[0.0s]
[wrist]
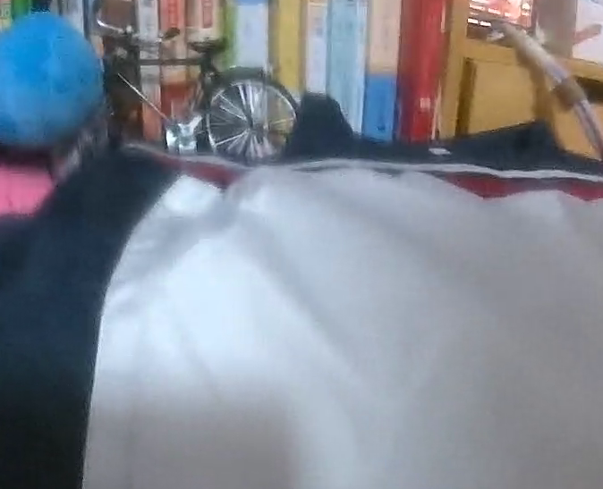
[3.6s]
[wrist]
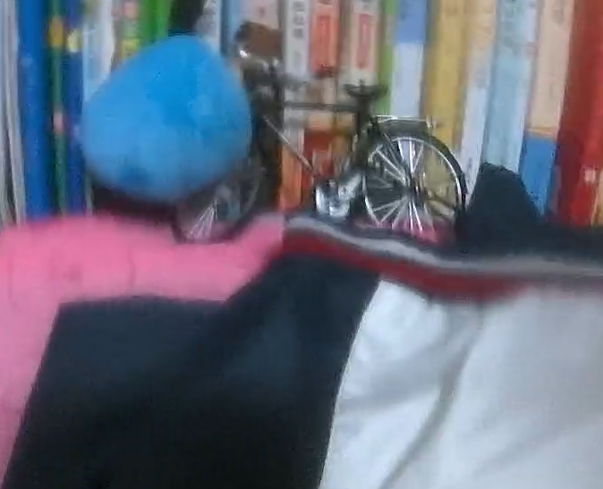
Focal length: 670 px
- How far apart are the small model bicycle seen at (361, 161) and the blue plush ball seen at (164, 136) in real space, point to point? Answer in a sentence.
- The small model bicycle seen at (361, 161) and the blue plush ball seen at (164, 136) are 119 millimeters apart.
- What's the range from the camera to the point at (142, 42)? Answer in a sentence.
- The point at (142, 42) lies at roughly 305 millimeters from the camera.
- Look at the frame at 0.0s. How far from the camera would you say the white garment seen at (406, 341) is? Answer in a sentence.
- The white garment seen at (406, 341) is at a depth of 188 millimeters.
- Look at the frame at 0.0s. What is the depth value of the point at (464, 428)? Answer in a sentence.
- From the look of it, the point at (464, 428) is 166 millimeters from the camera.
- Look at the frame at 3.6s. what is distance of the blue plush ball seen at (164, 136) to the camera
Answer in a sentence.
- From the lens, the blue plush ball seen at (164, 136) is about 270 millimeters away.
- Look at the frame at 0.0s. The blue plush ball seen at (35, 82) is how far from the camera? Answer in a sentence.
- The blue plush ball seen at (35, 82) lies at roughly 314 millimeters from the camera.
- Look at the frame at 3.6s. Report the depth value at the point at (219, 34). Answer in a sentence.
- The z-distance from the camera to the point at (219, 34) is 334 millimeters.
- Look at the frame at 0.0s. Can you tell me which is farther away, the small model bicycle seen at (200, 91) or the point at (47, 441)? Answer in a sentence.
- Of the small model bicycle seen at (200, 91) and the point at (47, 441), the one sitting further away is the small model bicycle seen at (200, 91).
